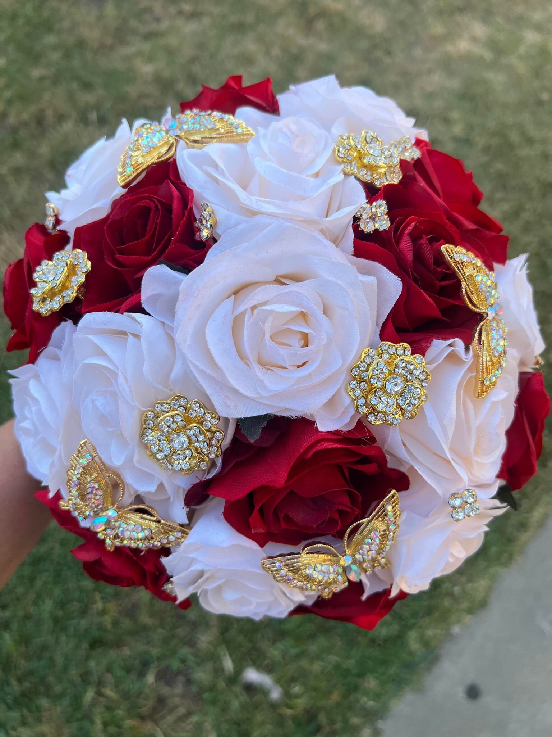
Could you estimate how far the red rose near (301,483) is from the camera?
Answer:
~282mm
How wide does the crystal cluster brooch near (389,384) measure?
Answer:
~32mm
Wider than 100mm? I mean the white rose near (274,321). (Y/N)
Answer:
N
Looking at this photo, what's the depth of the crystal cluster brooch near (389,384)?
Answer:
~276mm
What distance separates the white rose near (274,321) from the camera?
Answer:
~269mm
